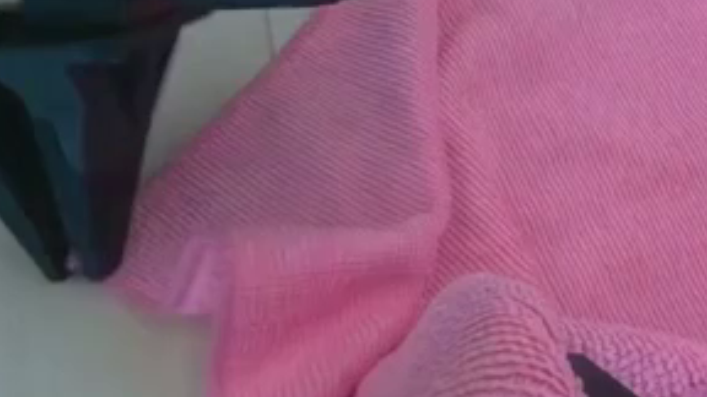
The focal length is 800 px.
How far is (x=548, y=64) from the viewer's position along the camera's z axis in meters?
0.26

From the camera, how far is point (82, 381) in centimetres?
22.1

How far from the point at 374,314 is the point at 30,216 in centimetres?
9.0

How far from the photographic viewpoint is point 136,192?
0.717 feet

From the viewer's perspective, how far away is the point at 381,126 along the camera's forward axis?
234mm

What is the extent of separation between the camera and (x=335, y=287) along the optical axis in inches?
8.17

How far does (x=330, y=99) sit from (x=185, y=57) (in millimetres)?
55

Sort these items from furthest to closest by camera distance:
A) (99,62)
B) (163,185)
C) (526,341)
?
(163,185) > (99,62) > (526,341)

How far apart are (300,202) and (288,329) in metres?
0.04

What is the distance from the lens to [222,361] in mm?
204

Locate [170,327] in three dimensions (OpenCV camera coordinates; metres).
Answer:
(-0.050, 0.036, 0.228)

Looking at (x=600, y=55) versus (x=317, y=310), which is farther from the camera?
(x=600, y=55)

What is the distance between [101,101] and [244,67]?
7.3 centimetres

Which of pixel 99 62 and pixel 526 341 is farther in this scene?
pixel 99 62

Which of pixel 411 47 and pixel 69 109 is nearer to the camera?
pixel 69 109

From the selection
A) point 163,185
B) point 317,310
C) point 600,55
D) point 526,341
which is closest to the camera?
point 526,341

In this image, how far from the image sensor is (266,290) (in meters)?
0.20

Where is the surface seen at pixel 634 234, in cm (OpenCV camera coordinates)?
(8.7, 1.1, 23.8)

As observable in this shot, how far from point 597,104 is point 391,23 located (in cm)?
7.2

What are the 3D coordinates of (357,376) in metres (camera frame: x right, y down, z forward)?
(0.001, 0.045, 0.202)

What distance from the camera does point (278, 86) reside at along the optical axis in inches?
9.70

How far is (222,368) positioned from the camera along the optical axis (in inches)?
8.00
